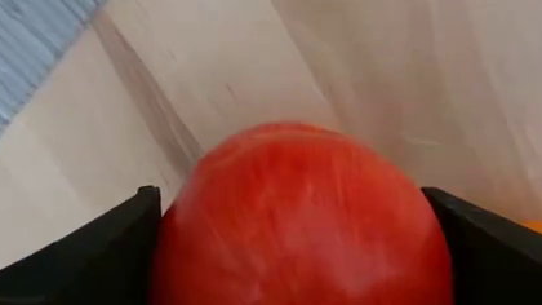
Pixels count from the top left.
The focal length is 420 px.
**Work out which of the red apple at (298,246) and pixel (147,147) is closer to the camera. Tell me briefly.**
The red apple at (298,246) is the nearer one.

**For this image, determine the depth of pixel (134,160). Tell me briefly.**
Around 5.4 in.

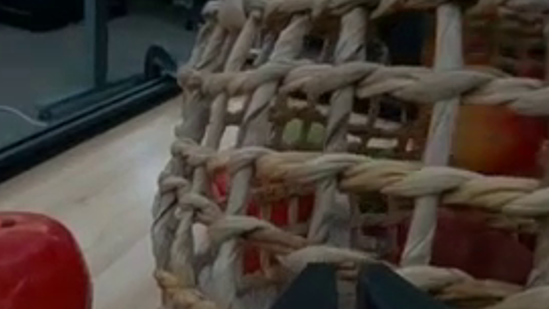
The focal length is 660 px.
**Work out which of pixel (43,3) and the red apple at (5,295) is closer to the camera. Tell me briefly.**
The red apple at (5,295) is the nearer one.

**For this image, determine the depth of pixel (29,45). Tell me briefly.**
Around 143.4 in.

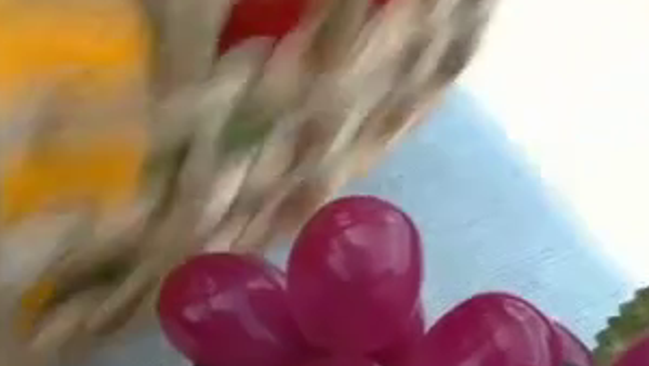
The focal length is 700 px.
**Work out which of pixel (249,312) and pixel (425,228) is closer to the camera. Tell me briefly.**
Pixel (249,312) is the nearer one.

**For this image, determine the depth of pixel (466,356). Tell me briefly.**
Around 3.2 in.

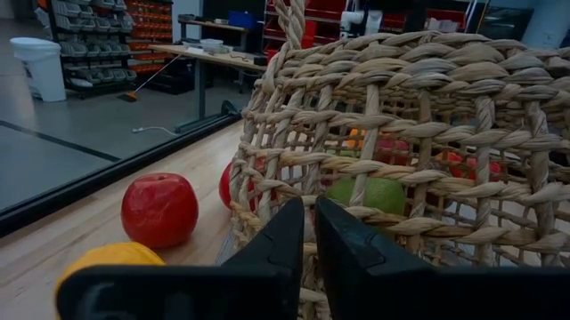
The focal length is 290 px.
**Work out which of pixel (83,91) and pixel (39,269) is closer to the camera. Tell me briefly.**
Pixel (39,269) is the nearer one.

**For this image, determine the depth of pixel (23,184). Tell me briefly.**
Around 64.0 in.

